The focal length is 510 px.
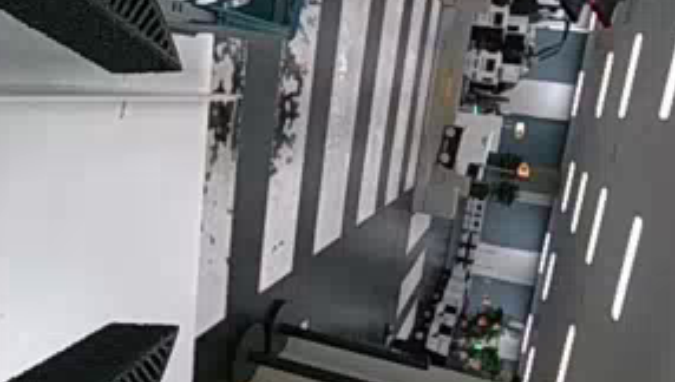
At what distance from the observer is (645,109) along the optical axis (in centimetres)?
636.2

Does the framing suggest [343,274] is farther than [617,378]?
No

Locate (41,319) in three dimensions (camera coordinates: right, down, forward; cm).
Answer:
(-24.8, 10.8, 43.6)

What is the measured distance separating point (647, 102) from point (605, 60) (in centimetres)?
412.2

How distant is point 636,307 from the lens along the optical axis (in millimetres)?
5193

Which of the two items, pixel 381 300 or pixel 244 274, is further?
pixel 381 300

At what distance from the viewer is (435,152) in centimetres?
699.4

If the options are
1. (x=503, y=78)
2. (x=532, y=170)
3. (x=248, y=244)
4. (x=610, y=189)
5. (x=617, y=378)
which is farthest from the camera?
(x=532, y=170)

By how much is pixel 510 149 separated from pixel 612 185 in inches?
225.23

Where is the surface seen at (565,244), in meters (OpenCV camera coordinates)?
(4.820, 1.124, 10.588)

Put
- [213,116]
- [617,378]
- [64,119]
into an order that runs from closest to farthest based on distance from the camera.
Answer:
[64,119]
[213,116]
[617,378]

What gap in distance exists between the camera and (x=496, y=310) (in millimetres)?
10396

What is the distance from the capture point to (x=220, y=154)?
2.071m

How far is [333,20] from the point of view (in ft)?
9.698

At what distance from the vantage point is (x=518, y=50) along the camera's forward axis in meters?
9.048

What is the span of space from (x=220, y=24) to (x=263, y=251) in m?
2.317

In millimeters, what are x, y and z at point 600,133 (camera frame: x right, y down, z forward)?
(4771, -1051, 9058)

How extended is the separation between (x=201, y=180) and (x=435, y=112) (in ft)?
21.082

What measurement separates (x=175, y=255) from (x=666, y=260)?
5.178m

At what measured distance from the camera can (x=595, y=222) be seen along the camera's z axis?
312.42 inches

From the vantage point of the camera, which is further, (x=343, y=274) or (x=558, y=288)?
(x=558, y=288)

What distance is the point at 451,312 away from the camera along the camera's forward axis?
1013.1cm

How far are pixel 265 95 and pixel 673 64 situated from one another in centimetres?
512.0
